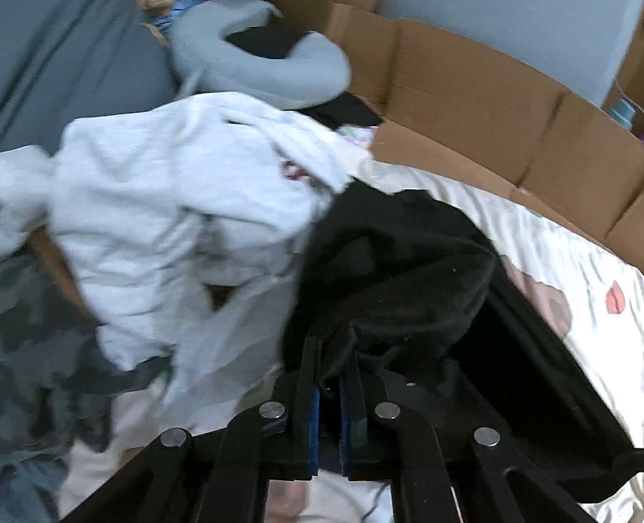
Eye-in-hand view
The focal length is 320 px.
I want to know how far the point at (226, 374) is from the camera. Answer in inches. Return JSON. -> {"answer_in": 9.9}
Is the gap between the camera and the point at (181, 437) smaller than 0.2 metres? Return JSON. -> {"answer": true}
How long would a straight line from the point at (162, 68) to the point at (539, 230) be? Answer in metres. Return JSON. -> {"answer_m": 0.637}
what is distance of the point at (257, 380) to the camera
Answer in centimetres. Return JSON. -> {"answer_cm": 25.7}
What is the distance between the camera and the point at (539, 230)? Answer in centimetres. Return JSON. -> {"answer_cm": 42.5}
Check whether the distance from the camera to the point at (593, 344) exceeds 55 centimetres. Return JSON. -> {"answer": false}
